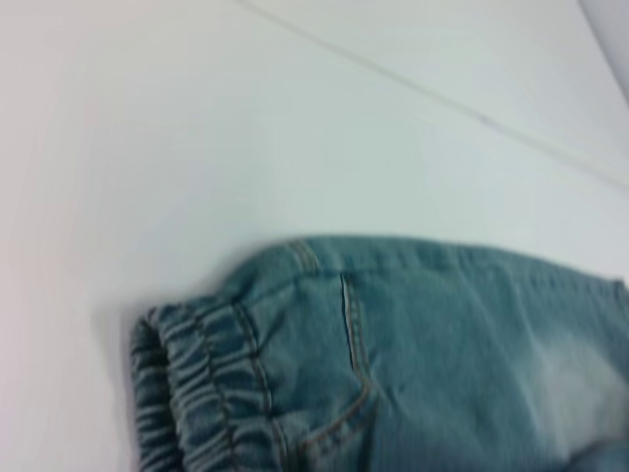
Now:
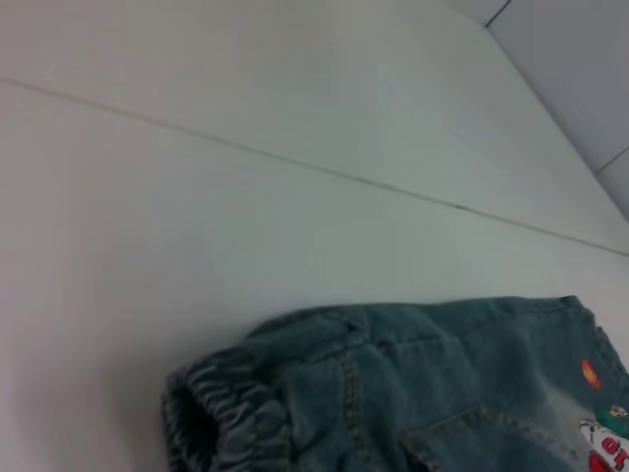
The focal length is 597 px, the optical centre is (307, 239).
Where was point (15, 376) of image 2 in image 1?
out of view
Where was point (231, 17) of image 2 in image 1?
out of view
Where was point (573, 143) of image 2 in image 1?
[613, 82]
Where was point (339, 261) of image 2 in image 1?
[340, 168]
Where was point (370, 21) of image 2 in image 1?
out of view
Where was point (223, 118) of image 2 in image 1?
out of view
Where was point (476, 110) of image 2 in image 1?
[516, 28]
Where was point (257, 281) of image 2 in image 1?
[239, 177]
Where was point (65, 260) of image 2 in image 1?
out of view
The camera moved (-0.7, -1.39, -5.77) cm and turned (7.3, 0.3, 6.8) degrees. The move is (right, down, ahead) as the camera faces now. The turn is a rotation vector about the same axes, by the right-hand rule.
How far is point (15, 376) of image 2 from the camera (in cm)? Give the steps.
Same point in image 1: out of view, so can't triangulate
Depth ≈ 24.6 cm
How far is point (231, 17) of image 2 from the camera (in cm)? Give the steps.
Same point in image 1: out of view, so can't triangulate
Depth ≈ 56.1 cm
